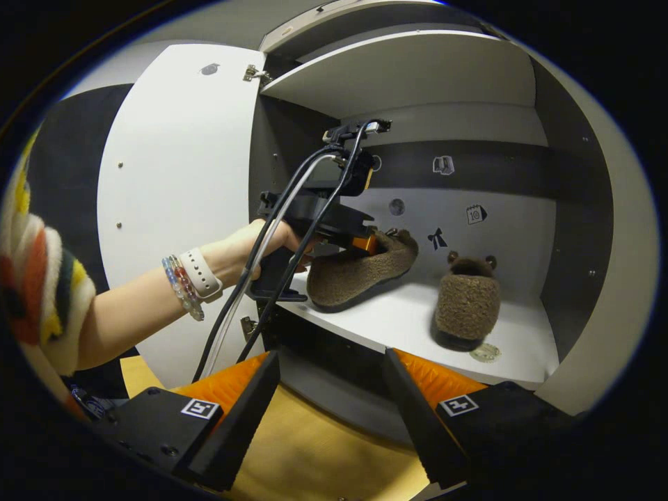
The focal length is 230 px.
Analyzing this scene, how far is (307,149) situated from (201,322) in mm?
468

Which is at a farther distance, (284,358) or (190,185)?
(284,358)

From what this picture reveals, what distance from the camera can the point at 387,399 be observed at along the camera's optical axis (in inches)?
12.64

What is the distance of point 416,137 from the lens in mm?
402

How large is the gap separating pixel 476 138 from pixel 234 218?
1.620ft

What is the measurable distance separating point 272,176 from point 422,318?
0.386m

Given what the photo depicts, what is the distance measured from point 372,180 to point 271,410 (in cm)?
68.5

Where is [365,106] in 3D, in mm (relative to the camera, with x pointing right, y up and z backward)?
(80, 401, -435)

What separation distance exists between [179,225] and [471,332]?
411 millimetres

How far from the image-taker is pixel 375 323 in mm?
264

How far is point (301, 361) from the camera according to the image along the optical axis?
448 mm

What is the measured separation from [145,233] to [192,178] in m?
0.123

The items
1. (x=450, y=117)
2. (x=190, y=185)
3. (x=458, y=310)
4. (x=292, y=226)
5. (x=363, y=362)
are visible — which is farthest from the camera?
(x=363, y=362)

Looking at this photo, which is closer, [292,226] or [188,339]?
[292,226]

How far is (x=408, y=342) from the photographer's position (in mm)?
219

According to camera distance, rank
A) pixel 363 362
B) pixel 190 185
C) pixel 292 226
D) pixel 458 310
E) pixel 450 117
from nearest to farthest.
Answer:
pixel 458 310, pixel 292 226, pixel 190 185, pixel 450 117, pixel 363 362

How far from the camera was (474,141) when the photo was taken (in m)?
0.321

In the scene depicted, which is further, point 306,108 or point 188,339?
point 306,108

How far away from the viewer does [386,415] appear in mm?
278

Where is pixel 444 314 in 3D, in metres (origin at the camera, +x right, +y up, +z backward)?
(0.111, -0.071, -0.195)

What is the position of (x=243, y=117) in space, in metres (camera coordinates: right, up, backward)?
(-0.168, 0.287, -0.325)

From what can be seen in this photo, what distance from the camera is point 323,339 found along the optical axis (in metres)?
0.538

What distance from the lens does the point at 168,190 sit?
10.24 inches
